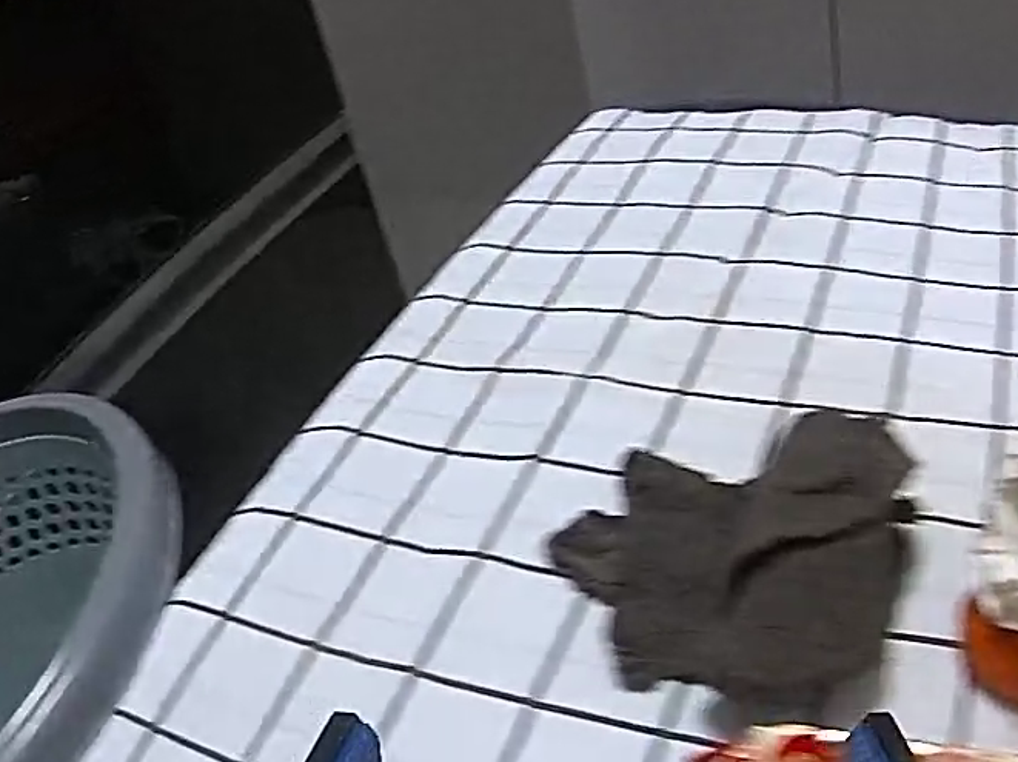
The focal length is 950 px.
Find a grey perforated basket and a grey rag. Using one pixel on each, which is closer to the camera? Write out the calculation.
Grey perforated basket: at (19, 542), depth ≈ 43.8 cm
Grey rag: at (755, 590), depth ≈ 23.5 cm
Compare the depths: 23.5 < 43.8
Closer: grey rag
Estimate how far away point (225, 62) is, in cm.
63.9
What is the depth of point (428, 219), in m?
0.949
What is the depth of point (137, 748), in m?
0.269
